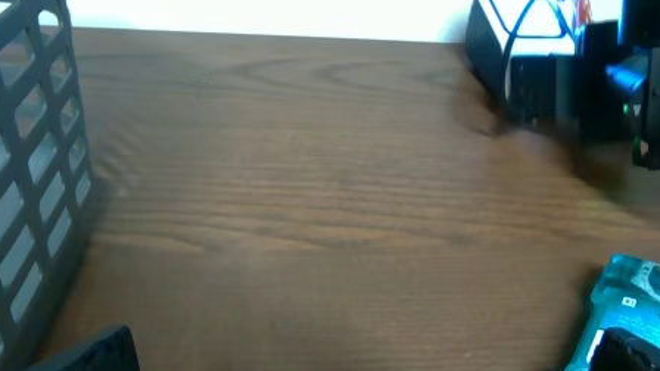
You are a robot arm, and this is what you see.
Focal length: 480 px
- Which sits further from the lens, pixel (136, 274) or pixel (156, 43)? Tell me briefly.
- Of pixel (156, 43) and pixel (136, 274), the more distant from the viewpoint is pixel (156, 43).
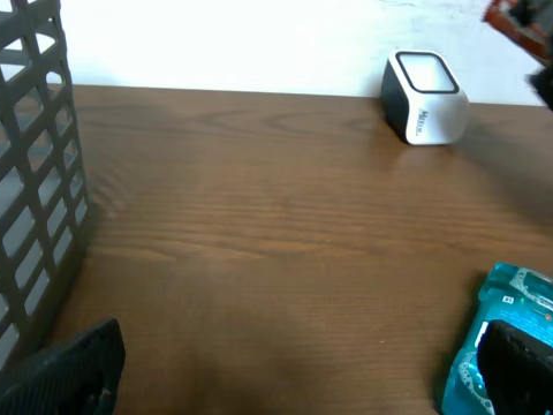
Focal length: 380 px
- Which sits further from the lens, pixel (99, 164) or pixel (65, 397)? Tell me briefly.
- Of pixel (65, 397) and pixel (99, 164), the more distant from the viewpoint is pixel (99, 164).
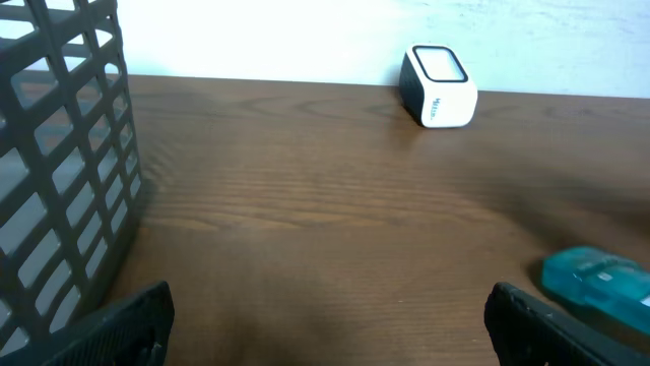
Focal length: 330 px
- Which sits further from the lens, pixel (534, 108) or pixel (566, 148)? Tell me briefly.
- Of pixel (566, 148) and pixel (534, 108), the more distant from the viewpoint is pixel (534, 108).
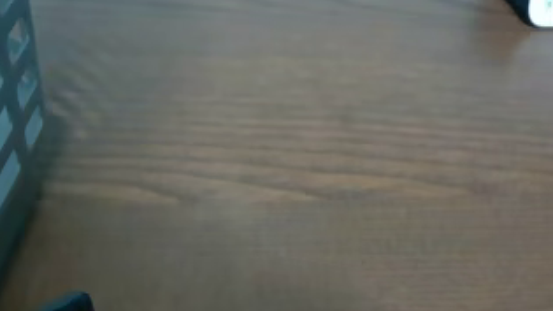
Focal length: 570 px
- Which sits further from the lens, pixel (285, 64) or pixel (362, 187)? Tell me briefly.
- Of pixel (362, 187) and pixel (285, 64), the more distant from the viewpoint is pixel (285, 64).
